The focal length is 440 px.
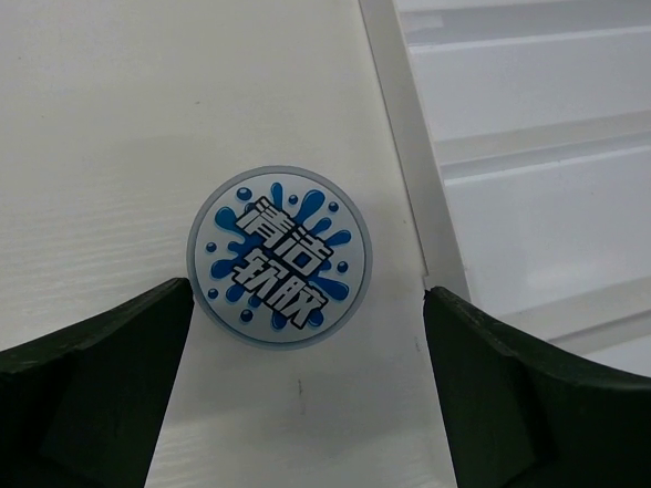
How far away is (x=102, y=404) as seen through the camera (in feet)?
0.30

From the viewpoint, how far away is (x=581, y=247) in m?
0.25

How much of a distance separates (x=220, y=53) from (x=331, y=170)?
8.3 centimetres

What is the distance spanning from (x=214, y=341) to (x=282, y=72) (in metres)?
0.14

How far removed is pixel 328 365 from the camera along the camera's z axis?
0.696ft

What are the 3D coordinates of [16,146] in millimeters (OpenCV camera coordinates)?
(-142, -45, 197)

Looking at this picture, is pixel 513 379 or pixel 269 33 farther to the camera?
pixel 269 33

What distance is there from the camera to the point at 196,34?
0.728 feet

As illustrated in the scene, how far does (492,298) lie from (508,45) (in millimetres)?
151

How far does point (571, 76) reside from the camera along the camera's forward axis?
263 millimetres

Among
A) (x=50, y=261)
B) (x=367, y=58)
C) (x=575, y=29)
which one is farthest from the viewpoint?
(x=575, y=29)

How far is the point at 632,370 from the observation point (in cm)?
24.6

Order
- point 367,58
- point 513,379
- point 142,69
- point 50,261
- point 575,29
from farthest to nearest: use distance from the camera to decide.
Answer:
point 575,29, point 367,58, point 142,69, point 50,261, point 513,379

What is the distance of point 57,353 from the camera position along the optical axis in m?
0.08

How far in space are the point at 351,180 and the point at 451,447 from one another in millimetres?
141

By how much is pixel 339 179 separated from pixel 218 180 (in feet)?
0.20

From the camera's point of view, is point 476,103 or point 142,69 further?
point 476,103

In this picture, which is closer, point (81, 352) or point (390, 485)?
point (81, 352)

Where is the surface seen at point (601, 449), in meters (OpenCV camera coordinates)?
(0.037, 0.028, 0.058)

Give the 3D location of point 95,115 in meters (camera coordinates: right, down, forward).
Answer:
(-0.110, -0.061, 0.206)

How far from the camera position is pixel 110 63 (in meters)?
0.21

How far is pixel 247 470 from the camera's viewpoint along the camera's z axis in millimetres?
198

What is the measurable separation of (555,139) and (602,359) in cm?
12.8
